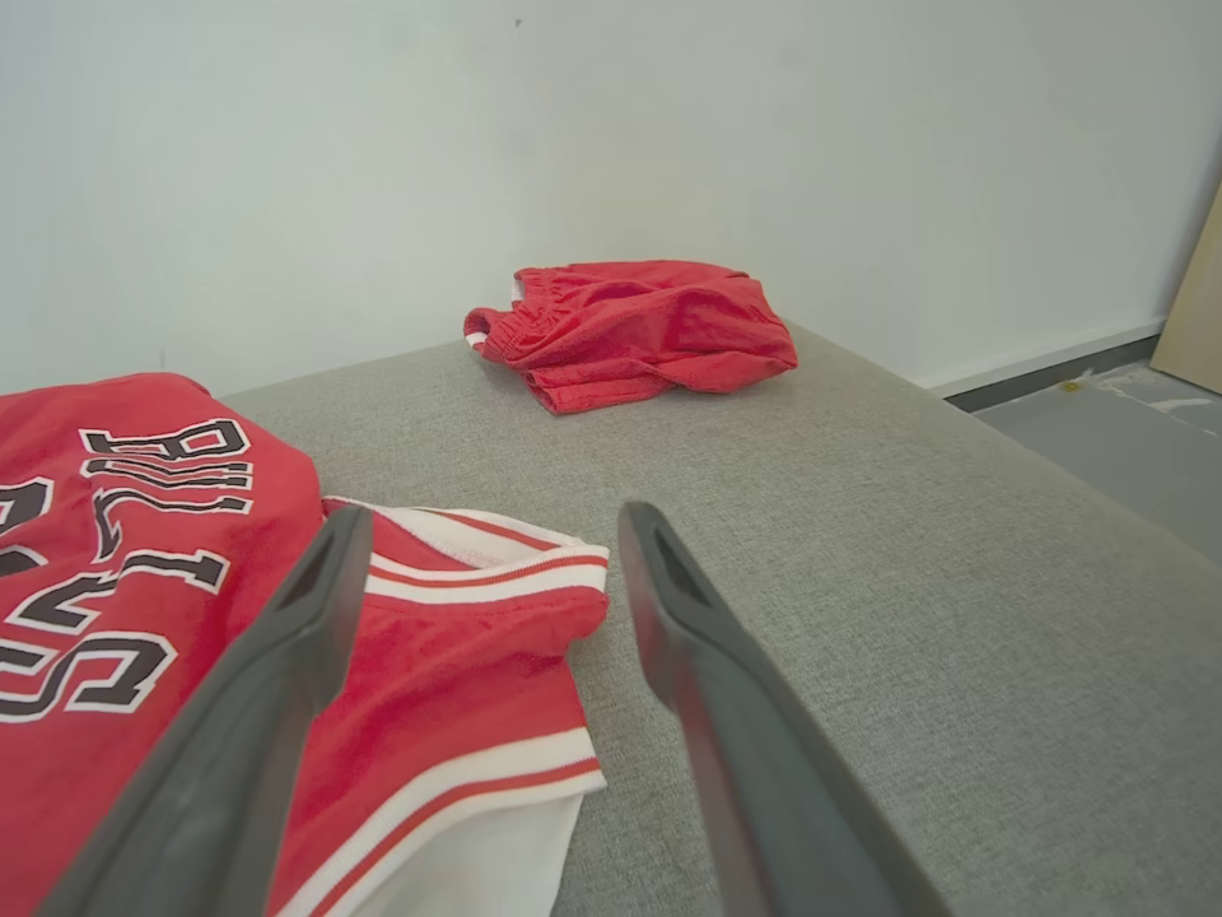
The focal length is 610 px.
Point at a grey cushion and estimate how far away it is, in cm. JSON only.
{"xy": [1067, 696], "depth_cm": 18.1}
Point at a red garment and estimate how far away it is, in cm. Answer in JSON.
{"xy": [625, 329], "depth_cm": 32.6}
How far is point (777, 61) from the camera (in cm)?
56.5
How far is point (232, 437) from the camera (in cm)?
25.8
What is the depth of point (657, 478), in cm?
28.1
